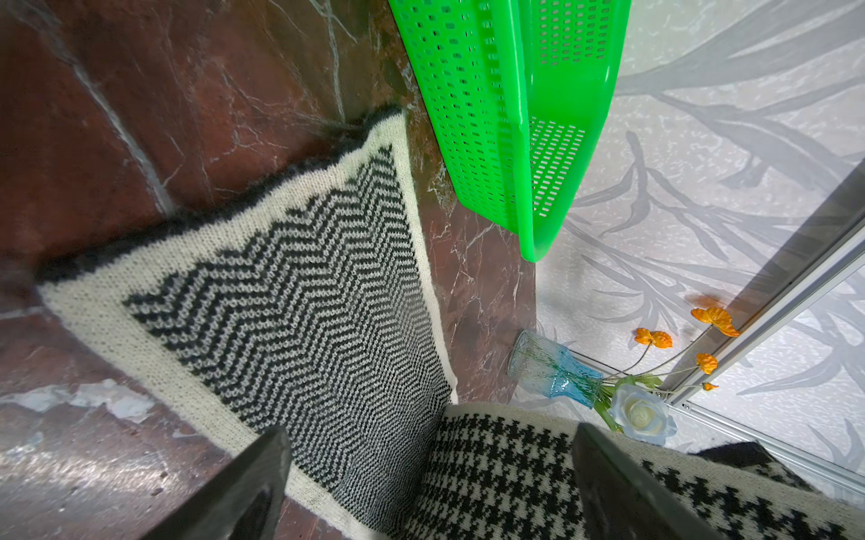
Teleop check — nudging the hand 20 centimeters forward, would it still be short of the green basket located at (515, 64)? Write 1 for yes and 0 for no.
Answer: 0
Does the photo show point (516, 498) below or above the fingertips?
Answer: below
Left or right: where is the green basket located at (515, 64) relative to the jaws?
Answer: right
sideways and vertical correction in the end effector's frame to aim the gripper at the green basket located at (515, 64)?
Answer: 4.0 centimeters to the right; 10.4 centimeters up
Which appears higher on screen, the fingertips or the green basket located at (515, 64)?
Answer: the green basket located at (515, 64)
